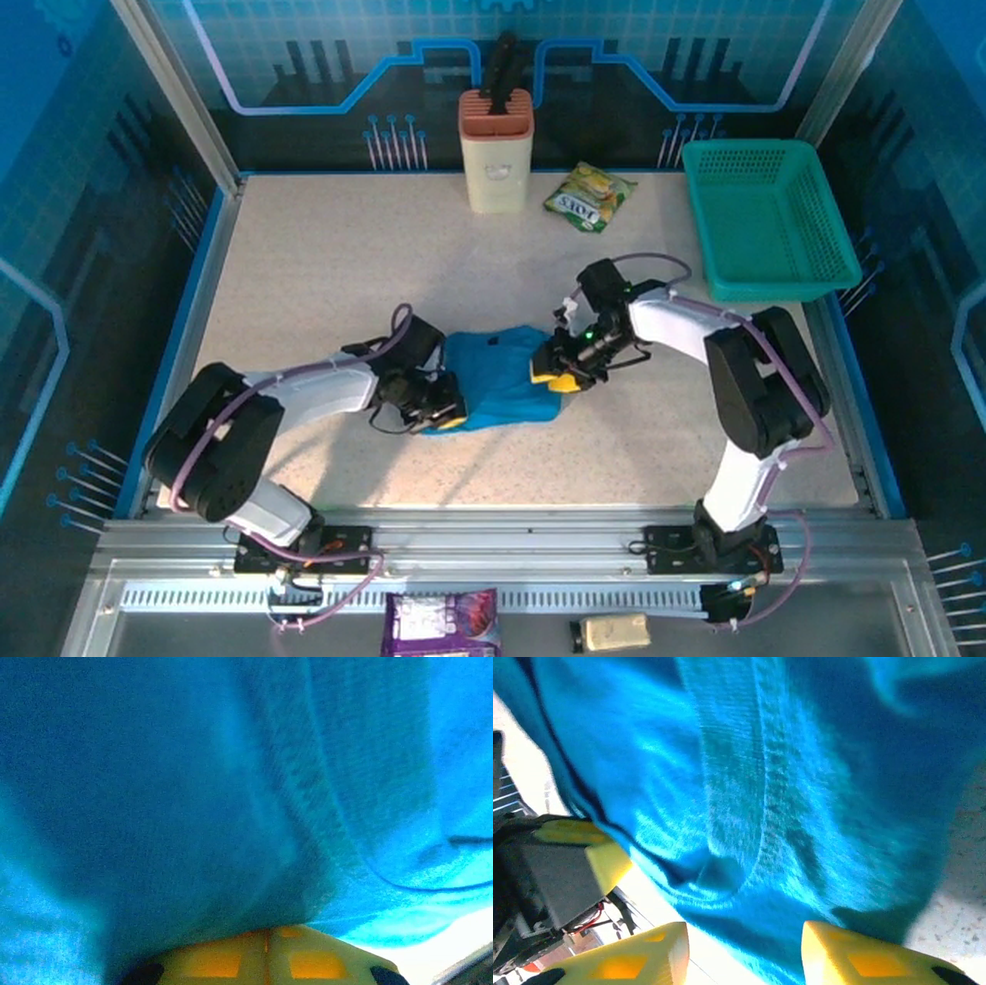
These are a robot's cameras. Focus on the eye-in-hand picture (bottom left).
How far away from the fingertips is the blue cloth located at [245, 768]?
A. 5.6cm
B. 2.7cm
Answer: A. 5.6cm
